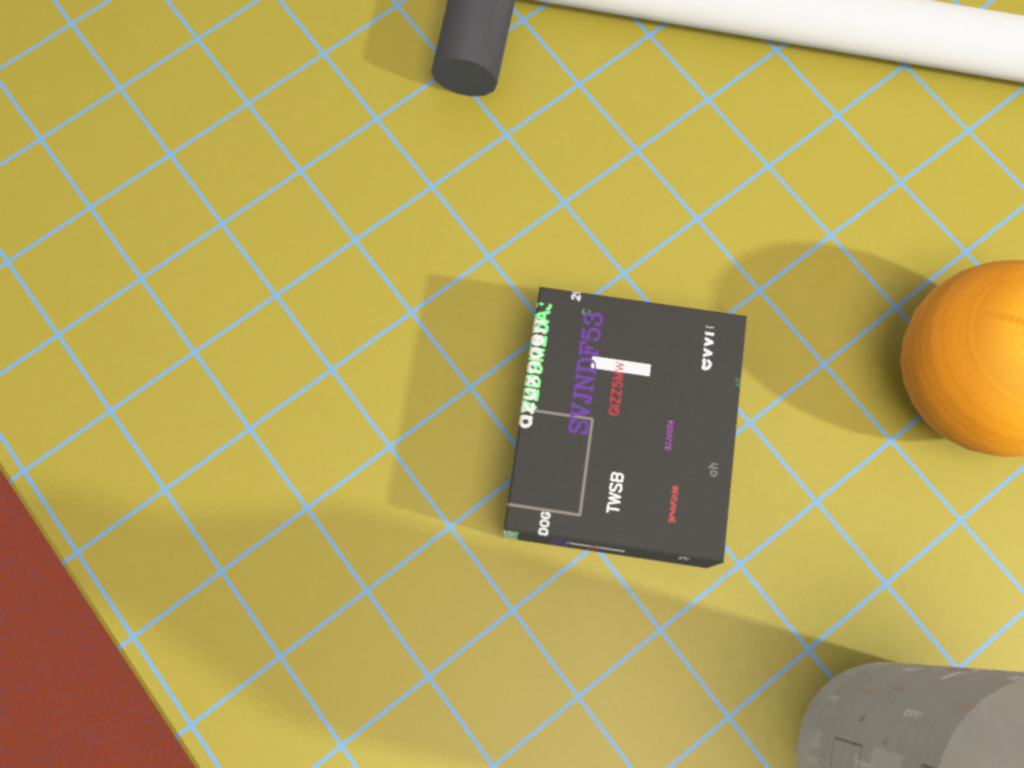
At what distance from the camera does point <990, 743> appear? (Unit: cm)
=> 22.1 centimetres
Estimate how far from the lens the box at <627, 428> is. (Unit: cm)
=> 34.3 centimetres
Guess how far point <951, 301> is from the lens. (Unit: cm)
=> 33.6 centimetres
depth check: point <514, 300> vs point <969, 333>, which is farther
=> point <514, 300>
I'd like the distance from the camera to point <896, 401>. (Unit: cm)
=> 37.8 centimetres
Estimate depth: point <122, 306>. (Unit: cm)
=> 38.5 centimetres
